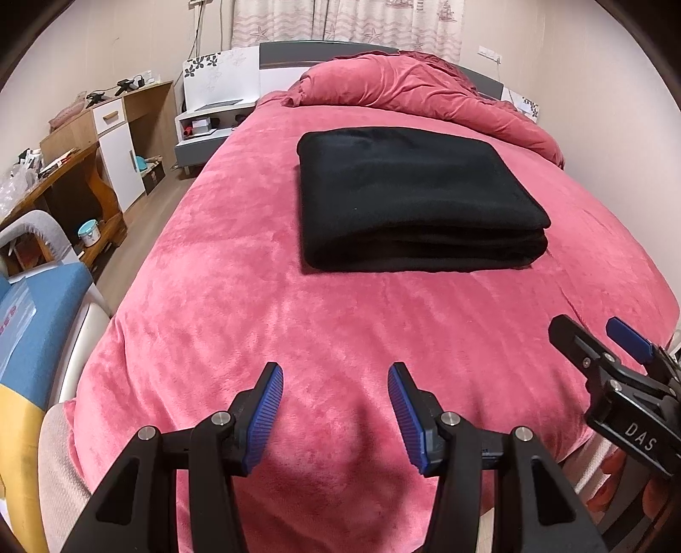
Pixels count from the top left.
1. How much distance separates the camera from the spot at pixel [352, 336]?
Approx. 20.7cm
2. Find the pink bed cover. Give the pixel, then the depth in centimetres.
[238, 297], 22.6cm
3. Where in the image can you see a bunched pink duvet?
[417, 98]
